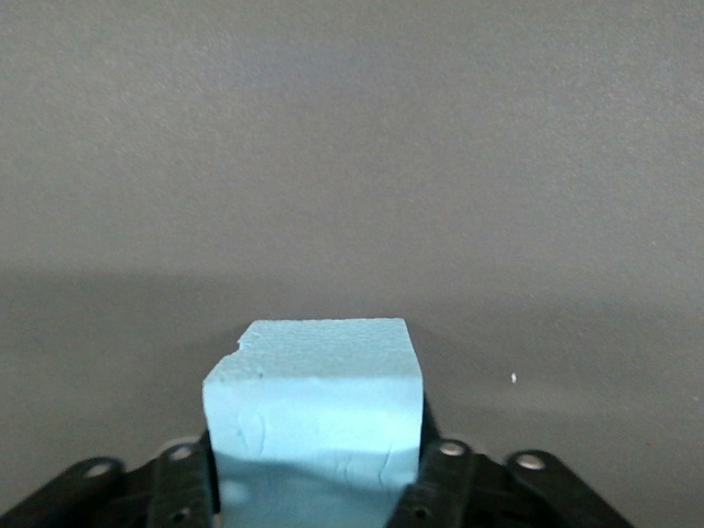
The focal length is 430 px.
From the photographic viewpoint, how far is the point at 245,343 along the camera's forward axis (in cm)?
14.0

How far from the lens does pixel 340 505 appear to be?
116 mm

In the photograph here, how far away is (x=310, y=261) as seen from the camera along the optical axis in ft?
0.536

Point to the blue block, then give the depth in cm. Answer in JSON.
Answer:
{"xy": [317, 413], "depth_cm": 11.0}

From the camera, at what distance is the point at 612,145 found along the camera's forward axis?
0.512 feet

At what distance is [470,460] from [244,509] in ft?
0.204

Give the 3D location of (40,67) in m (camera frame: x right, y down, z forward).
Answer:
(-0.116, -0.074, 0.156)

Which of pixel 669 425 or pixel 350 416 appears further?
pixel 669 425

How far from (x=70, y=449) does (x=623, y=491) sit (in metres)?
0.229

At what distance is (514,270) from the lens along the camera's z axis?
16.3 cm

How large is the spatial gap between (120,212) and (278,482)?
0.381 feet

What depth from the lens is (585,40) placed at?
151mm

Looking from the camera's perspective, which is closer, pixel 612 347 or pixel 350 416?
pixel 350 416

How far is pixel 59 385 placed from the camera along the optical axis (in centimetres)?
17.1

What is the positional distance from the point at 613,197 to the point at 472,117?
0.061m

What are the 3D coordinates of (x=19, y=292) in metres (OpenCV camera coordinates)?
(-0.132, 0.009, 0.166)

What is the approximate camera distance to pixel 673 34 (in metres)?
0.151
